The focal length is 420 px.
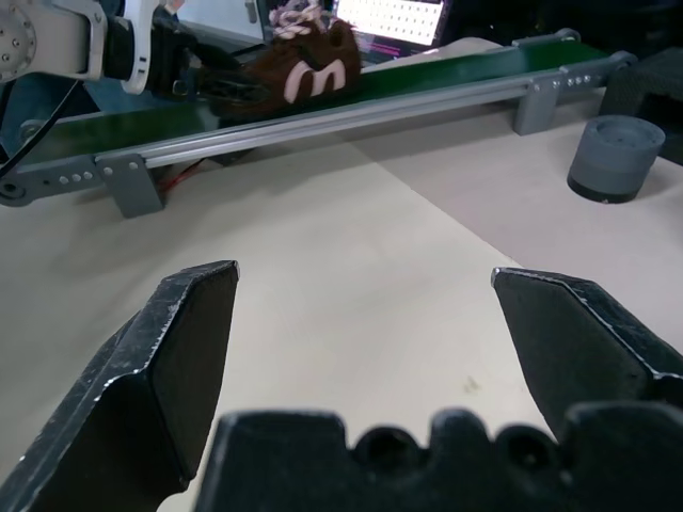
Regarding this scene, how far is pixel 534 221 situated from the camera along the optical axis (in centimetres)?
38.1

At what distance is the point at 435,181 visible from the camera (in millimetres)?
438

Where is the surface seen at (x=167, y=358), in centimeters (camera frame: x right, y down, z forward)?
(-2.5, 1.6, 6.2)

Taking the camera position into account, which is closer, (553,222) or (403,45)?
(553,222)

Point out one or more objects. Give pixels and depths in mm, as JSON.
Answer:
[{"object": "grey cylinder", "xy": [610, 161], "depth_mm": 357}]

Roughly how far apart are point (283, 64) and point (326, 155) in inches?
5.20

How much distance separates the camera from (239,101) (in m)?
0.366

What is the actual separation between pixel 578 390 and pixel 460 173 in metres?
0.398

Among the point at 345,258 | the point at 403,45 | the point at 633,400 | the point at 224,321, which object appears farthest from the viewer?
the point at 403,45

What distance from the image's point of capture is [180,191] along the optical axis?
456 mm

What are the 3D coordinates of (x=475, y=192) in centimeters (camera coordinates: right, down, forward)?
(13.8, -6.0, 42.0)

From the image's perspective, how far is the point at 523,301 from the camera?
3.60 inches

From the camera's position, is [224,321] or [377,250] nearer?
[224,321]

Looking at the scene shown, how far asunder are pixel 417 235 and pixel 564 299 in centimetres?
30.8

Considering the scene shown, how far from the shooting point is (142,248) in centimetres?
39.9

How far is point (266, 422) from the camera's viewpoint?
0.050m

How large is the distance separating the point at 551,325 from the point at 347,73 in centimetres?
36.8

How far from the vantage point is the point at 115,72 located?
1.088ft
